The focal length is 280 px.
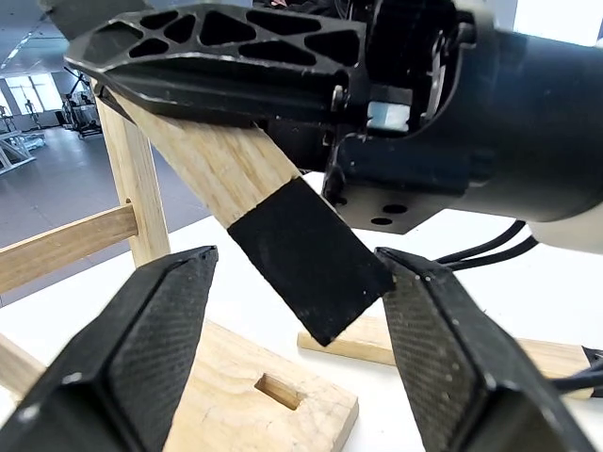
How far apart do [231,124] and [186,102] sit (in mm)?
12

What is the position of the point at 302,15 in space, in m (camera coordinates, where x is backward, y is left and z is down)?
(-0.076, -0.001, -0.060)

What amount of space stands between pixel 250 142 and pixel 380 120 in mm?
36

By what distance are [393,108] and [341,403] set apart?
0.613ft

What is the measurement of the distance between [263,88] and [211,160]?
2.4cm

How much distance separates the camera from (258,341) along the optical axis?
0.918 feet

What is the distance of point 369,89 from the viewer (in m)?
0.068

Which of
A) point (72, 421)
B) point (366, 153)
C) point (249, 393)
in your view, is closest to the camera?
point (72, 421)

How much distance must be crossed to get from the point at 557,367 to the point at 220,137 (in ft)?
0.961

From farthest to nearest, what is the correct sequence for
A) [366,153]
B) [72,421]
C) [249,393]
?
[249,393] > [366,153] > [72,421]

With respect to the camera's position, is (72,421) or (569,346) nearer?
(72,421)

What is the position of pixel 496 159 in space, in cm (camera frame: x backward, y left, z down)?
(-6.8, -4.6, -1.9)

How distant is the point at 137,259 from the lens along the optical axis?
24.9cm

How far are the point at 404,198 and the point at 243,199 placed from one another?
0.043 m

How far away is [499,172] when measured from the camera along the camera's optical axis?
6.9cm

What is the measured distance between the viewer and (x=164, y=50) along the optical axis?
0.074 m

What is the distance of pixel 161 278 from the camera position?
0.239 ft

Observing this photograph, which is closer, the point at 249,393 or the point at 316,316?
the point at 316,316

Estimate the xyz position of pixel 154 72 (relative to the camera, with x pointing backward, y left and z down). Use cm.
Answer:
(-7.1, 3.6, -4.2)

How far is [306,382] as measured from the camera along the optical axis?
20.7 cm

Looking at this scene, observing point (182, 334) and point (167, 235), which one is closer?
point (182, 334)

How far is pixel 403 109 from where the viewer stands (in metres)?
0.069

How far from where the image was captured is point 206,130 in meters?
0.079
